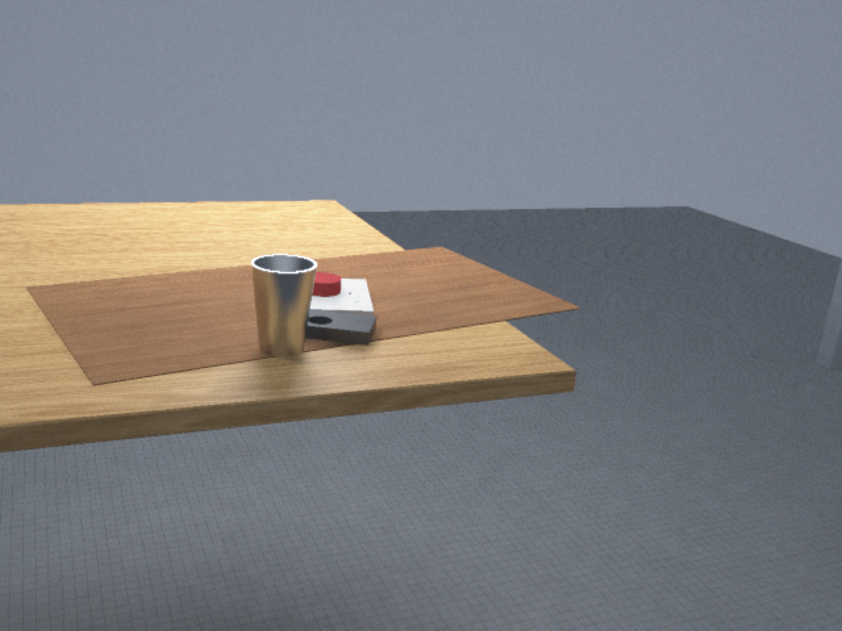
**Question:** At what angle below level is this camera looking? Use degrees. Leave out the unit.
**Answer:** 19

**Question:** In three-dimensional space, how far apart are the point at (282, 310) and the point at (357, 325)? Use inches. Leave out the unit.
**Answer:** 5

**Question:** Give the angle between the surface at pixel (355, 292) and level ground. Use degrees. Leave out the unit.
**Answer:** 0

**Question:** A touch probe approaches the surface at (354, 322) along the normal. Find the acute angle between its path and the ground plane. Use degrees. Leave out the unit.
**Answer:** 90

